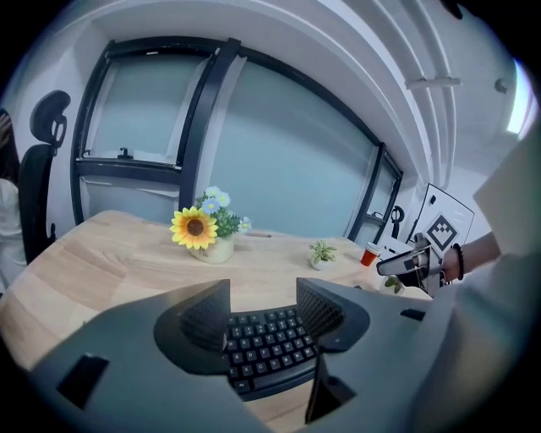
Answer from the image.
At what distance from the camera does pixel [225, 141] appear?
1. 43.5 centimeters 2. 109.5 centimeters 3. 69.0 centimeters

3

How far apart are pixel [214, 139] and pixel [281, 142] in real space, point to point?
1. 63.0 centimeters 2. 43.5 centimeters

2

Which is closer to where the photo was taken from, pixel [189, 154] or pixel [214, 139]?
1. pixel [214, 139] 2. pixel [189, 154]

2

I want to know how far pixel [281, 142] is from the camera.
1. 79.6 centimeters 2. 162.4 centimeters

1

What is the direct line distance between pixel [196, 274] and pixel [225, 141]?
1. 145.9 centimeters 2. 286.6 centimeters 3. 74.2 centimeters 4. 563.3 centimeters

3

